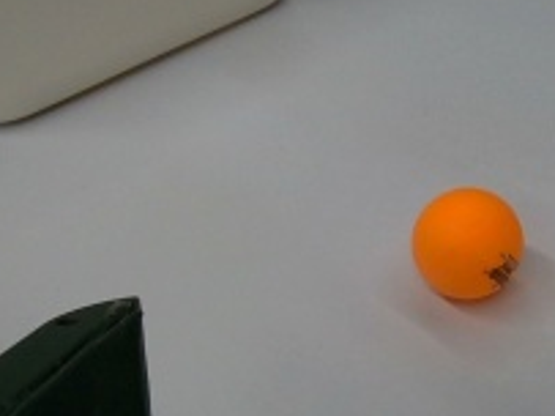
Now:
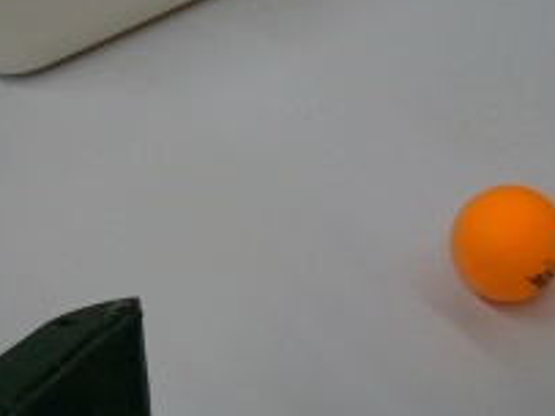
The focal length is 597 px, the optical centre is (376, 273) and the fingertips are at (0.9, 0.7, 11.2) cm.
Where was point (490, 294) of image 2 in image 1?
[452, 292]
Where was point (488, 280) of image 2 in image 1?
[448, 278]
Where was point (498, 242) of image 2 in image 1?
[455, 239]
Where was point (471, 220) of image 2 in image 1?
[430, 221]
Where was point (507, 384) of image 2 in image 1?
[472, 378]
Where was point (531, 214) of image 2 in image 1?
[486, 213]
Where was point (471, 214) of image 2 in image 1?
[430, 216]
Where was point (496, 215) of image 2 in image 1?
[453, 214]
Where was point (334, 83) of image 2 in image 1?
[306, 115]
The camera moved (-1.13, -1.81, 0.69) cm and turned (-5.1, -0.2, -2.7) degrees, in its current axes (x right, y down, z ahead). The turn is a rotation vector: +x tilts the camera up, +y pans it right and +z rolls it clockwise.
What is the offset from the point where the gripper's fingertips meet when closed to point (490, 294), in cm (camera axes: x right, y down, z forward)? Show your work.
Match in image 1: (452, 292)
Lens distortion: small
With the camera's turn undone = (452, 292) rotated by (5.1, 0.2, 2.7) degrees = (454, 242)
Disparity in y = 242 - 294 = -52 px
Pixels from centre = 242 - 273 = -31 px
Depth = (focal length * move down - pixels from centre * move ahead) / disparity = (597 * (-1.81) - (-31) * 0.69) / (-52) = (-1080.57 - (-21.39)) / (-52) = -1059.18 / (-52) = 20.4 cm
Right of the camera = (x - centre x) * depth / focal length = (490 - 376) * 20.4 / 597 = 3.9 cm
Down from the camera = (y - centre y) * depth / focal length = (294 - 273) * 20.4 / 597 = 0.7 cm
Offset = (right, down, depth) - fingertips = (3.9, 0.7, 20.4) - (0.9, 0.7, 11.2) = (3.0, 0.0, 9.2) cm
Between the fingers? no
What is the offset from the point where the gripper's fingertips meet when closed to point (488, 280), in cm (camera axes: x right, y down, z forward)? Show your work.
Match in image 1: (448, 278)
Lens distortion: small
With the camera's turn undone = (448, 278) rotated by (5.1, 0.2, 2.7) degrees = (451, 228)
Disparity in y = 228 - 280 = -52 px
Pixels from centre = 228 - 273 = -45 px
Depth = (focal length * move down - pixels from centre * move ahead) / disparity = (597 * (-1.81) - (-45) * 0.69) / (-52) = (-1080.57 - (-31.05)) / (-52) = -1049.52 / (-52) = 20.2 cm
Right of the camera = (x - centre x) * depth / focal length = (488 - 376) * 20.2 / 597 = 3.8 cm
Down from the camera = (y - centre y) * depth / focal length = (280 - 273) * 20.2 / 597 = 0.2 cm
Offset = (right, down, depth) - fingertips = (3.8, 0.2, 20.2) - (0.9, 0.7, 11.2) = (2.9, -0.5, 9.0) cm
Between the fingers? no
